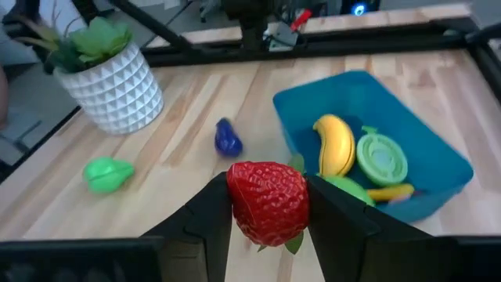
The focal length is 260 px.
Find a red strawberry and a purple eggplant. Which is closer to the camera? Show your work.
Red strawberry: at (267, 185), depth ≈ 9.1 cm
Purple eggplant: at (228, 145), depth ≈ 33.8 cm
Depths: 9.1 < 33.8
Closer: red strawberry
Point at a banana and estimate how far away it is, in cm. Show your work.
Pixel: (337, 160)
Edge pixels: (321, 146), (354, 142)
Size in the image = √((354 − 321)² + (146 − 142)²) = 33 px
True size ≈ 3.7 cm
Depth = focal length × true size ÷ size in the image = 260 × 3.7 ÷ 33 = 29.2 cm
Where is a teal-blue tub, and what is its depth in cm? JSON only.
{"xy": [348, 95], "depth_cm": 34.6}
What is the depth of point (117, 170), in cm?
34.3
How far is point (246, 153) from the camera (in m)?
0.356
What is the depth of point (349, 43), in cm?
47.5
